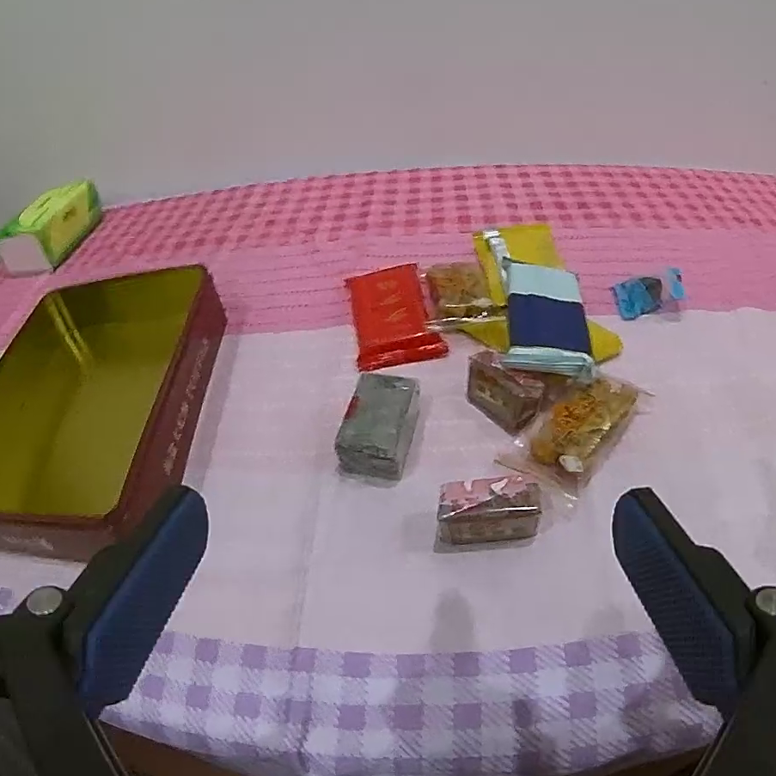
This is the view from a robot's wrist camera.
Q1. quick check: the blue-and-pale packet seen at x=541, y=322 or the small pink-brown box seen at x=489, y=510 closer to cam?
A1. small pink-brown box

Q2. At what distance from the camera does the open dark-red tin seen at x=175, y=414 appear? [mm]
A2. 305

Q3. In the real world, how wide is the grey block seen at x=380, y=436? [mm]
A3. 41

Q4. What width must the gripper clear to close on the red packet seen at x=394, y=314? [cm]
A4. 5.6

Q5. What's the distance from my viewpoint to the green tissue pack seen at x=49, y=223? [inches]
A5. 20.5

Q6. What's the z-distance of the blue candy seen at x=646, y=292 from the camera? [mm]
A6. 374

